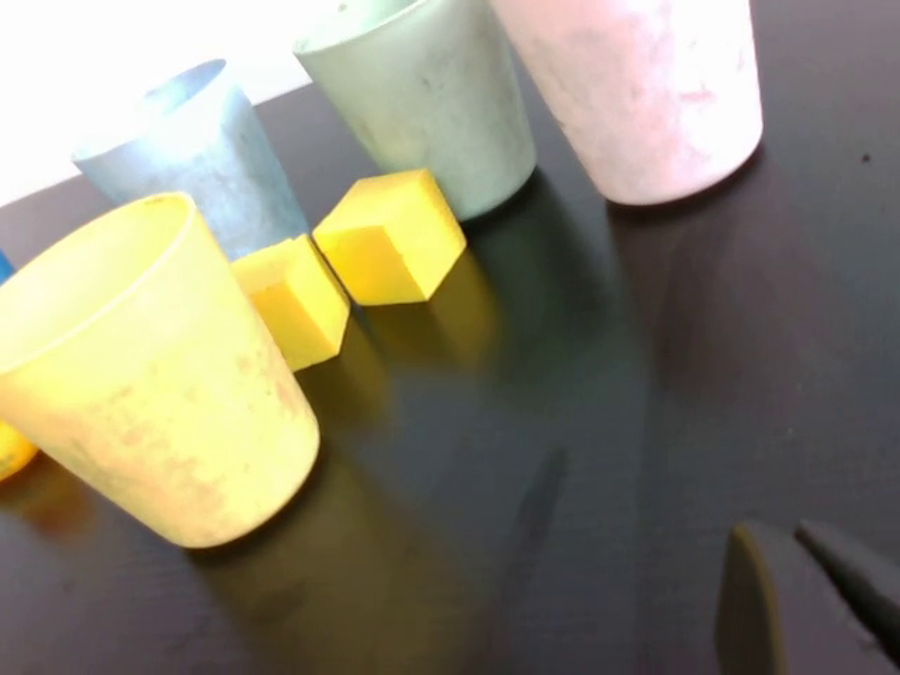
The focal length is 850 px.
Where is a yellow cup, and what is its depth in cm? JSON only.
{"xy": [148, 373], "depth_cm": 20.0}
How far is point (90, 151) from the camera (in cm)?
33.3
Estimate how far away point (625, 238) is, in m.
0.274
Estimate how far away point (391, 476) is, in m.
0.236
